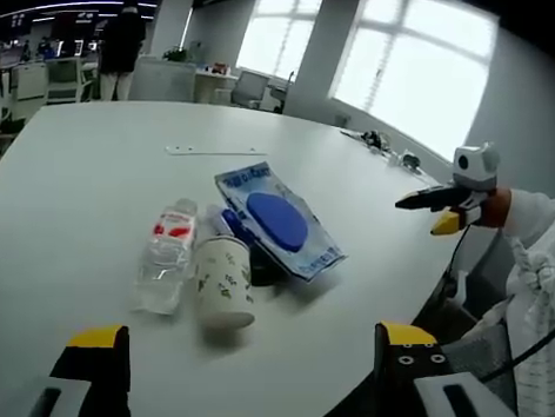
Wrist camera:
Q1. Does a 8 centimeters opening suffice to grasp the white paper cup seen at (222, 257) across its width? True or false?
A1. True

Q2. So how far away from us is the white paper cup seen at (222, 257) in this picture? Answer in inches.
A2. 9.6 inches

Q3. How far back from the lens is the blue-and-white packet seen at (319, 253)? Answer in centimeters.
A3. 33.3 centimeters

